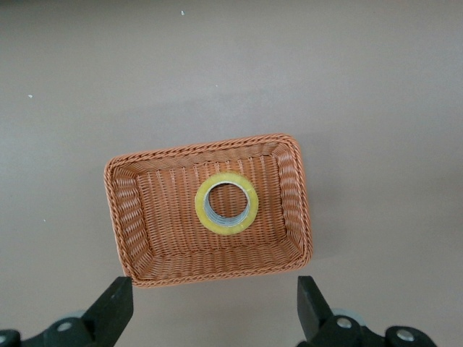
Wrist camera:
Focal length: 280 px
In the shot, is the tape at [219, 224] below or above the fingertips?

Above

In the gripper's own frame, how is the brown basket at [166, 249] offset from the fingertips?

Left 12.4 cm, down 11.6 cm and forward 38.4 cm

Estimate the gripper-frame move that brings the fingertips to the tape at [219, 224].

Left 1.6 cm, down 5.5 cm and forward 34.2 cm

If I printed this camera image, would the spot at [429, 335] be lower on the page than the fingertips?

Yes

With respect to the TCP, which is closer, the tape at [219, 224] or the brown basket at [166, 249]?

The tape

